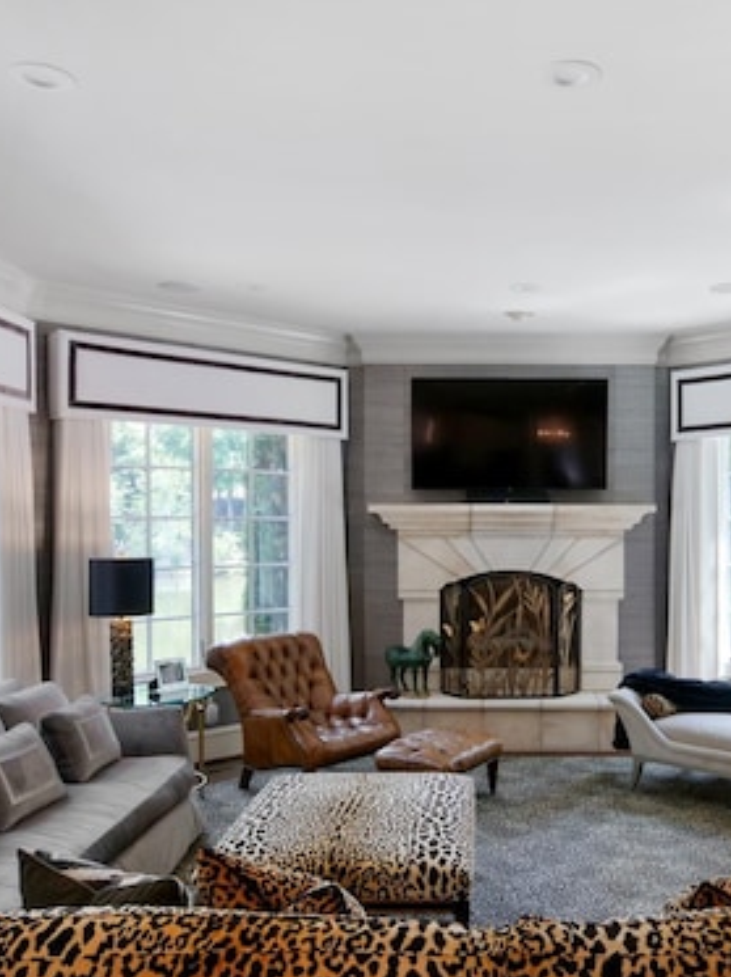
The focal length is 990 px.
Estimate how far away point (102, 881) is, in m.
1.812
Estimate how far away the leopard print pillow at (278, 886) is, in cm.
172.6
